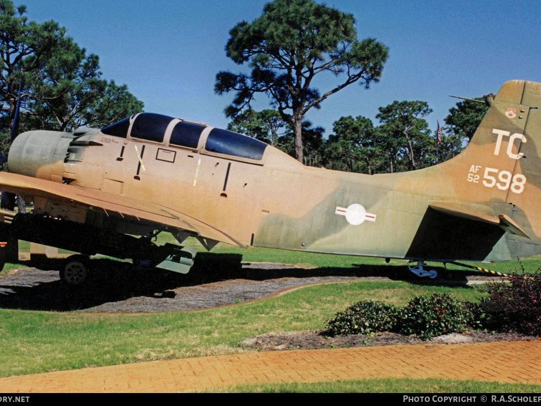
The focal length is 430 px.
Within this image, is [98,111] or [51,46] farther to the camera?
[98,111]

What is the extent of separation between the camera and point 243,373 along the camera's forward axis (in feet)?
19.3

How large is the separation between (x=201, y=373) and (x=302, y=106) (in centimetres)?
3073

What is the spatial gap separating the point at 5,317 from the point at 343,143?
179 feet

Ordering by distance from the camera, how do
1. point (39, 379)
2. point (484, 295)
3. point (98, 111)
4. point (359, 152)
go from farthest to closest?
1. point (359, 152)
2. point (98, 111)
3. point (484, 295)
4. point (39, 379)

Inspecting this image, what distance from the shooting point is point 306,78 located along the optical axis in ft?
113

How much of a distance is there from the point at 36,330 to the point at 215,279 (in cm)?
626

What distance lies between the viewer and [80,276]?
11515 mm

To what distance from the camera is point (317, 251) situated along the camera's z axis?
1222 centimetres

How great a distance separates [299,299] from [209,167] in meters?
4.22

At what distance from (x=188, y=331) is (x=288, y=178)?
536 cm

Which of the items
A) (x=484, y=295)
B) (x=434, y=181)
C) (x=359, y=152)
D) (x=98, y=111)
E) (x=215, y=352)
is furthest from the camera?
(x=359, y=152)

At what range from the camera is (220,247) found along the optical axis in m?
22.8

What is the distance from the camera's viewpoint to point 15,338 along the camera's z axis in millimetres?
7495

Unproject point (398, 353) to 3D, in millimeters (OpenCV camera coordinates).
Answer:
(2021, 2386, 6785)

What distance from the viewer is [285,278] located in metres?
13.9

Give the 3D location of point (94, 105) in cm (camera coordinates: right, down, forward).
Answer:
(-1206, -670, 2893)

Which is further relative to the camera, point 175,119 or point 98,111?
point 98,111

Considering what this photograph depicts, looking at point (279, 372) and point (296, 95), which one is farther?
point (296, 95)

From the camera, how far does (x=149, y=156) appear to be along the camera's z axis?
37.4 ft

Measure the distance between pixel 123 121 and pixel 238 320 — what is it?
6.53m

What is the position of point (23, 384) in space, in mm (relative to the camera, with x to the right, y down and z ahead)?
(-3212, 2355, 5467)

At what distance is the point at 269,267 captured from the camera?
16.1 metres
